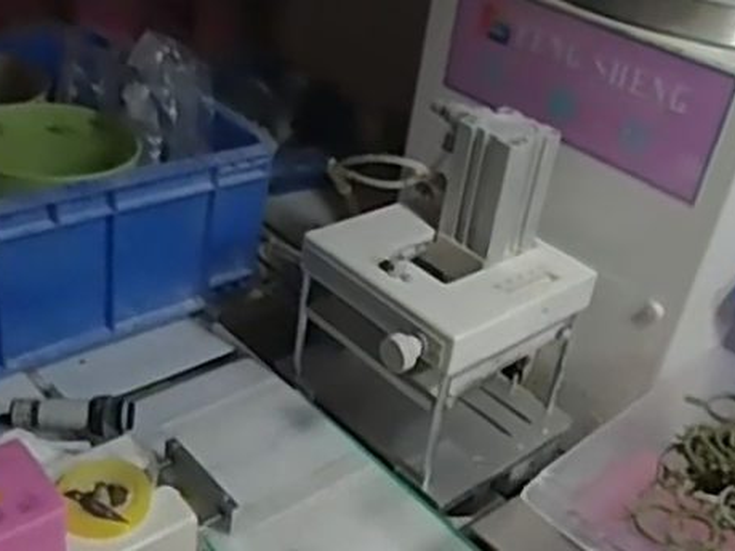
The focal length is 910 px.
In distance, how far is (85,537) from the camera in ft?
1.37

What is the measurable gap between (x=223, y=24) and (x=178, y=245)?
0.61 metres

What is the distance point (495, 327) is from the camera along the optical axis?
1.639 feet

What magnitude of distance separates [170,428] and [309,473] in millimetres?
91

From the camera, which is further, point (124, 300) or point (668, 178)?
point (124, 300)

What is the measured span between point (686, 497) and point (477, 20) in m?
0.33

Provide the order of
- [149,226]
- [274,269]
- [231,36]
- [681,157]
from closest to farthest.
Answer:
[681,157] → [149,226] → [274,269] → [231,36]

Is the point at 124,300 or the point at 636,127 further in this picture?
the point at 124,300

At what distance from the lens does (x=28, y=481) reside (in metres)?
0.40

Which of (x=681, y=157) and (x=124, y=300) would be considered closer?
(x=681, y=157)

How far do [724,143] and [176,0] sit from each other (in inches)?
33.05

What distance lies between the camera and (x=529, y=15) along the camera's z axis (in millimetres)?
566

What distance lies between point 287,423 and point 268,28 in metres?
0.68

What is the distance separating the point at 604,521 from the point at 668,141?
0.750 feet

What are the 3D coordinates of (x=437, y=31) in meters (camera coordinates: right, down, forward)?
(0.048, -0.166, 0.621)

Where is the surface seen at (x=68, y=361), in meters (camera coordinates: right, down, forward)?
(-0.201, 0.058, 0.607)

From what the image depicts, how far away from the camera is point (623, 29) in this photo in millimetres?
521

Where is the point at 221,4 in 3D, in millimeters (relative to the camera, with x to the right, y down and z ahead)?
(-184, -343, 1148)

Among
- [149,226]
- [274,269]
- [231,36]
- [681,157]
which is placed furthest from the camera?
[231,36]

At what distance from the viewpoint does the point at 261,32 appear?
1119 mm

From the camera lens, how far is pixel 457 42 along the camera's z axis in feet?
2.01

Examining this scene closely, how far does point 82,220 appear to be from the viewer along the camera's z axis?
1.804ft

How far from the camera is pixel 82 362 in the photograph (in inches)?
24.25
